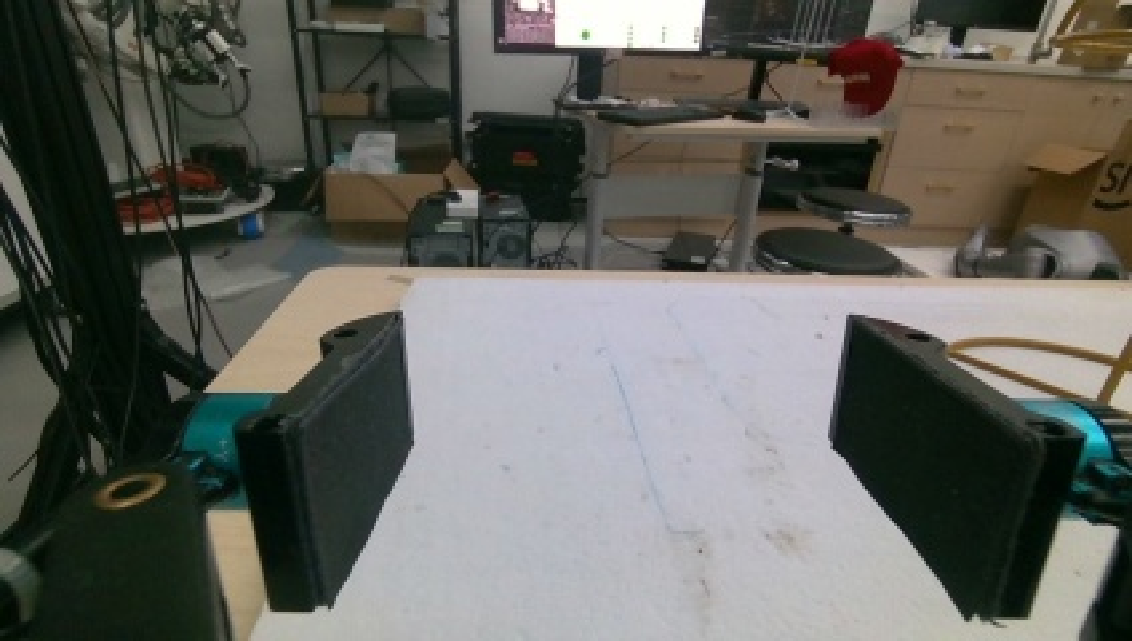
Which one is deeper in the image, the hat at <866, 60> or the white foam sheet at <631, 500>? The hat
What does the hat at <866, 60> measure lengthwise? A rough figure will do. About 199 mm
